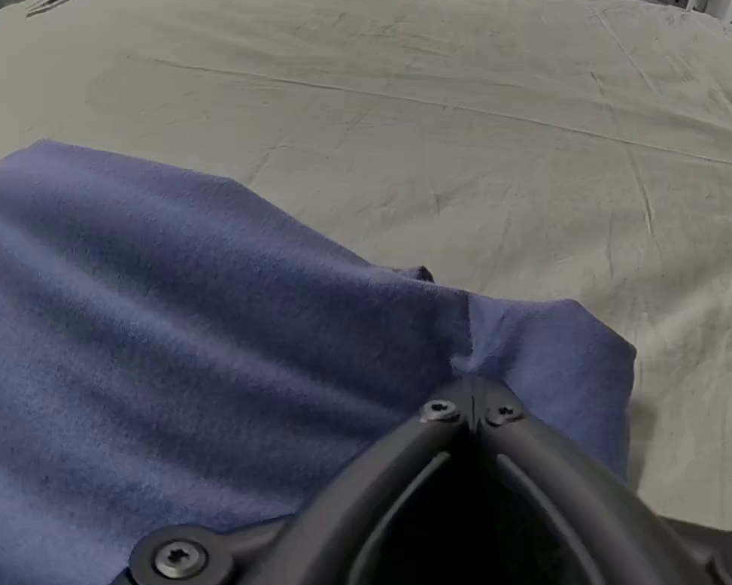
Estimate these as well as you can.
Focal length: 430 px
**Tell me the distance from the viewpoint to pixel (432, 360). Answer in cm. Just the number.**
12.7

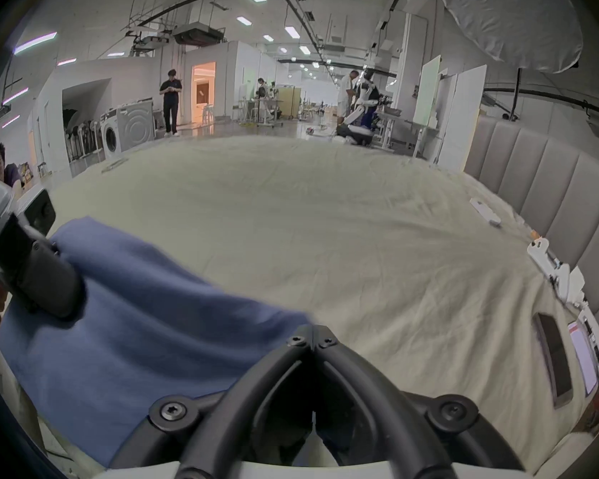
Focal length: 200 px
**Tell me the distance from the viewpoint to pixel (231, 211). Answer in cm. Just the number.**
31.7

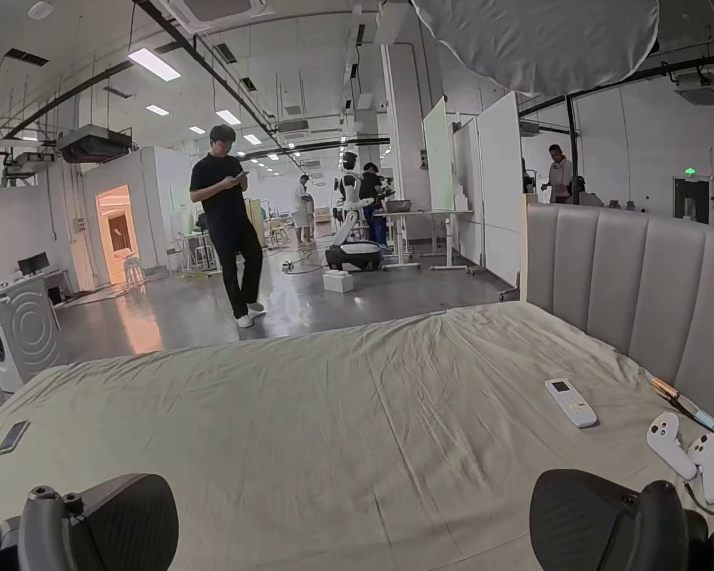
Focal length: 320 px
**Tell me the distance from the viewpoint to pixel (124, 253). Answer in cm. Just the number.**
608.0

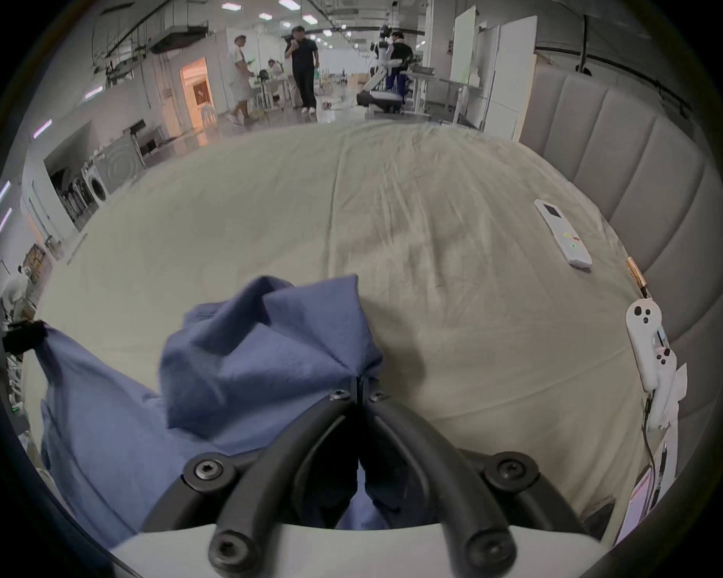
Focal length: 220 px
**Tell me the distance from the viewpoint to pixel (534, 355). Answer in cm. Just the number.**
14.2

